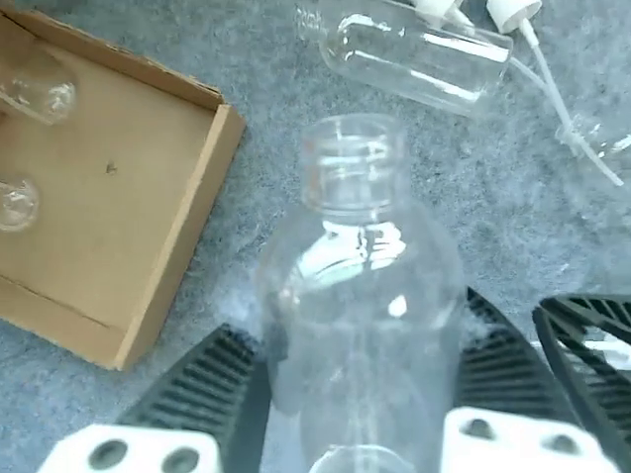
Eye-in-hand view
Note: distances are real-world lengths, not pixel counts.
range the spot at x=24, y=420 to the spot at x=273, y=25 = 0.297 metres.
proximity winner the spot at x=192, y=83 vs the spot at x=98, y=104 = The spot at x=192, y=83.
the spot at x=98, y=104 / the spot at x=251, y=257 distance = 0.135 metres.
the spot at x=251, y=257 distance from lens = 0.273 metres.
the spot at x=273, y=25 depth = 0.266 metres.
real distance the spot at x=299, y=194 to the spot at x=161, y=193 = 0.085 metres.
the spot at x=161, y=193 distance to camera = 0.276 metres.
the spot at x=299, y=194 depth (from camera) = 0.270 metres.
